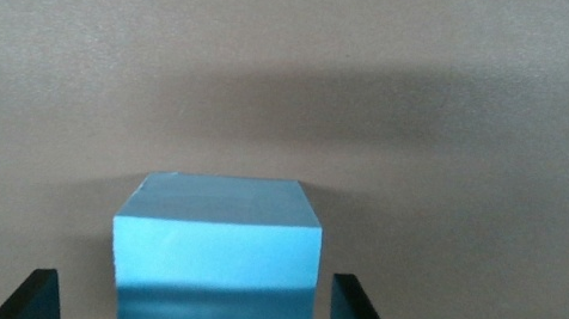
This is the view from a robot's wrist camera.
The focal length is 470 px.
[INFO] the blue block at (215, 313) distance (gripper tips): 35 millimeters.
